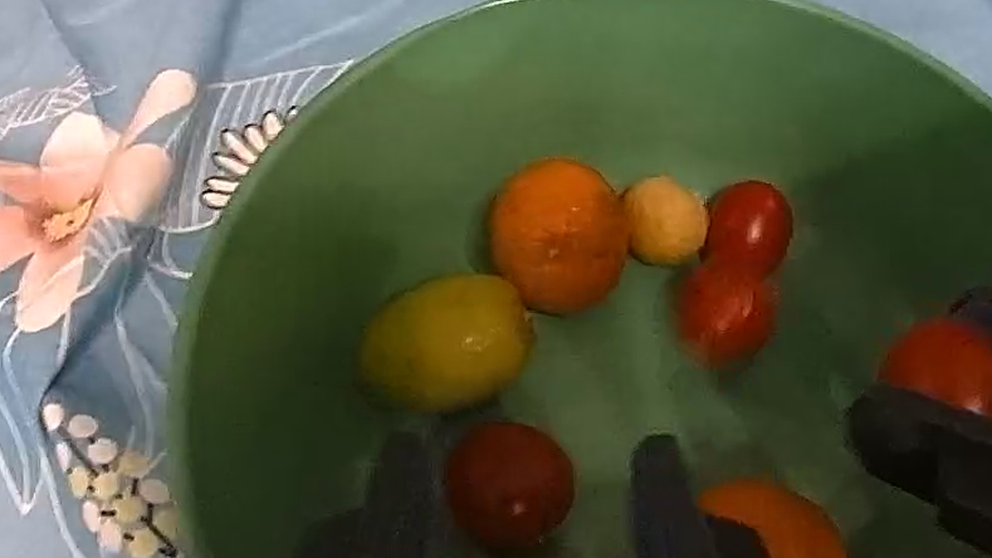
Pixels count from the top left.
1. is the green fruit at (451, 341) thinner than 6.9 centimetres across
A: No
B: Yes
B
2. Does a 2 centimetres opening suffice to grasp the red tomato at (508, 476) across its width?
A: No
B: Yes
A
